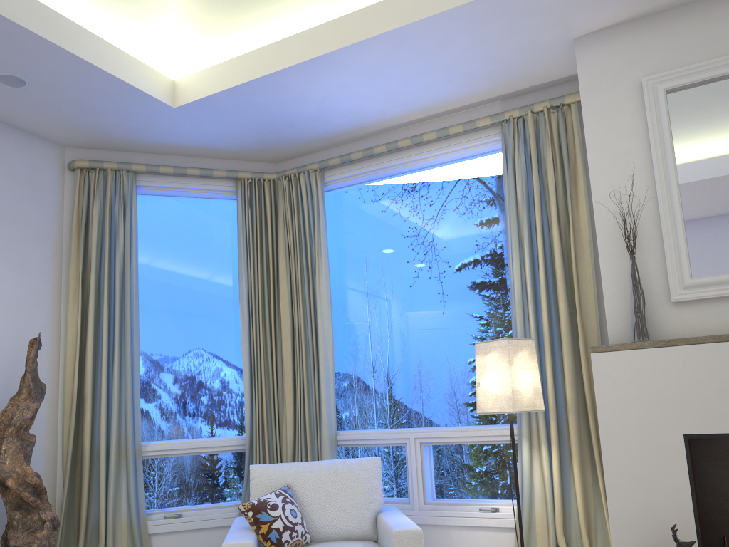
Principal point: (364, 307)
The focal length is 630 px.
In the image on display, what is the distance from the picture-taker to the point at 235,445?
143 inches

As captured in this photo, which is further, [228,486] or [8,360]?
[228,486]

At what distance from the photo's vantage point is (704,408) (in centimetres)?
229

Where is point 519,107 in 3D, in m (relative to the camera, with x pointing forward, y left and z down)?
(3.19, -0.78, -1.01)

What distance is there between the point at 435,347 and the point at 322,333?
658mm

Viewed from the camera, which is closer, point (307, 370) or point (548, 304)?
point (548, 304)

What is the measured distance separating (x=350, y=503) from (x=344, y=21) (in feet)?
7.11

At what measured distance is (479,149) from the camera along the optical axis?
133 inches

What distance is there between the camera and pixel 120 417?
3.41 meters

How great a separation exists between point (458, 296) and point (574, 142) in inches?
37.8

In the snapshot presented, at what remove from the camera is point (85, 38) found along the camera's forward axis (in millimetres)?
2768

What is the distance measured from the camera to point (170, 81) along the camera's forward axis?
126 inches

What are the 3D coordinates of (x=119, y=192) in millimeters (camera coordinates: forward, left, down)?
(3592, 1393, -653)

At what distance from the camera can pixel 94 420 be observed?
3.37 metres

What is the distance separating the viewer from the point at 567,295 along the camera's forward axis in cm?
296

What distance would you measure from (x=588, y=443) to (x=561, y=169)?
51.6 inches

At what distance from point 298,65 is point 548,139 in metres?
1.26

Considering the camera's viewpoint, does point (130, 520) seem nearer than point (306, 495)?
No

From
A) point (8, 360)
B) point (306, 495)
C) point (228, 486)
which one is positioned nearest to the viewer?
point (306, 495)

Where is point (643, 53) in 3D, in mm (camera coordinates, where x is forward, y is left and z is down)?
(2640, -1167, -1064)

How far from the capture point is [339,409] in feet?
12.0

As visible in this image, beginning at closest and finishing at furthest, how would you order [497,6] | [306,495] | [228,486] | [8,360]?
1. [497,6]
2. [306,495]
3. [8,360]
4. [228,486]

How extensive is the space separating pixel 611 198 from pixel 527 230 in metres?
0.52
